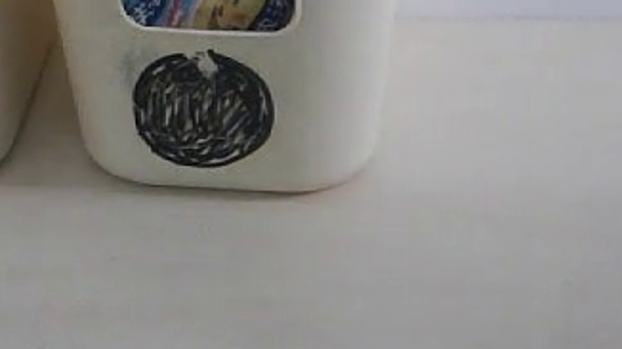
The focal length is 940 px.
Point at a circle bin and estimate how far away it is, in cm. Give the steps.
Location: (306, 84)
Edge pixels: (54, 0), (395, 0)
Size in the image = 395 - 54 = 341 px
Physical size: about 15.8 cm
Depth = focal length * physical size / size in the image = 940 * 15.8 / 341 = 43.6 cm
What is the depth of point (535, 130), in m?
0.532
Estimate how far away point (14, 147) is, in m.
0.515
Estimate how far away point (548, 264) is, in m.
0.430
